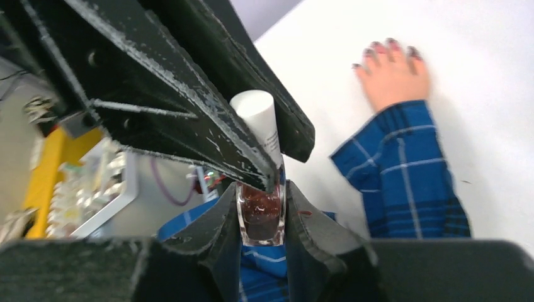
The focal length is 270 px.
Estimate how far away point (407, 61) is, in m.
0.391
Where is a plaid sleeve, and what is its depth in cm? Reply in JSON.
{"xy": [390, 162], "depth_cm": 32.1}
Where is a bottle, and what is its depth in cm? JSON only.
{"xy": [260, 204], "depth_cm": 10.6}
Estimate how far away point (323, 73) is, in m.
0.501
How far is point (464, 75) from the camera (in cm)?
36.5
